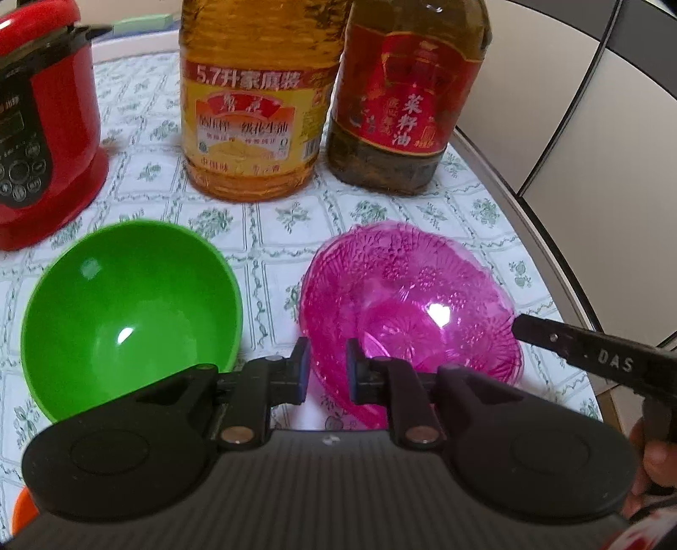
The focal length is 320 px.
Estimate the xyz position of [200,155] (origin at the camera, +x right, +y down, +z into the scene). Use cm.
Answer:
(-13.5, -11.7, 29.5)

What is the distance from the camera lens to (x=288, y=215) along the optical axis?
1.071 feet

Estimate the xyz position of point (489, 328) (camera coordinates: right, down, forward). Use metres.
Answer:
(0.137, 0.053, 0.243)

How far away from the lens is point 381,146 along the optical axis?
33.2 centimetres

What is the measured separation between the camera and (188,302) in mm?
208

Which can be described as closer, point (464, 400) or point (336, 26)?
point (464, 400)

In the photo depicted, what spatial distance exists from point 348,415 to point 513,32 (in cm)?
162.2

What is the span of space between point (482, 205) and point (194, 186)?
0.377 metres

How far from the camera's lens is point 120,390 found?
0.571ft

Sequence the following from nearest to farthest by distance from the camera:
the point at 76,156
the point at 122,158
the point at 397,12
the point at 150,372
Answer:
the point at 150,372 < the point at 397,12 < the point at 76,156 < the point at 122,158

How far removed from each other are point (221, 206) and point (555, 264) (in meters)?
1.203

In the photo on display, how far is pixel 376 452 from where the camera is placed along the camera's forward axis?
0.181 feet

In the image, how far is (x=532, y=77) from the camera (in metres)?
0.955

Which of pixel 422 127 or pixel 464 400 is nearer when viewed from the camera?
pixel 464 400

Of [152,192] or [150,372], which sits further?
[152,192]

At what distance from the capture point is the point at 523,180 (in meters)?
1.153

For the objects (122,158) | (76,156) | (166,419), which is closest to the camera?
(166,419)

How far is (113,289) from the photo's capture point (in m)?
0.194

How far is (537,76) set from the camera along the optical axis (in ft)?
3.047

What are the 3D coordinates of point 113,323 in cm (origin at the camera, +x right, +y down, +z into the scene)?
(-16.3, 4.2, 19.5)

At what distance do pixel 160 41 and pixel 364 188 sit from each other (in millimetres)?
786

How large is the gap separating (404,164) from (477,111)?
4.474ft

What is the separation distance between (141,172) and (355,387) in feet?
1.211
